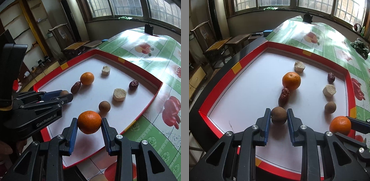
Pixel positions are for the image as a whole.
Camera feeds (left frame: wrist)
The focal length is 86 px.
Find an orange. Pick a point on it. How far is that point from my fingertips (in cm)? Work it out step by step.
Where the fingertips would meet: at (88, 122), depth ≈ 12.9 cm
Orange: at (89, 122), depth ≈ 10.7 cm
Forward = object depth - fingertip depth = 10.7 - 12.9 = -2.2 cm
Right of the fingertips ≈ 0.1 cm
Down from the fingertips ≈ -0.7 cm
Distance = √(forward² + right² + down²) = √((-2.2)² + 0.1² + (-0.7)²) = 2.3 cm
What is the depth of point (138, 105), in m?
0.153
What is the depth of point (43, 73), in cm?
143.5
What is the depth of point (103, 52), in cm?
27.0
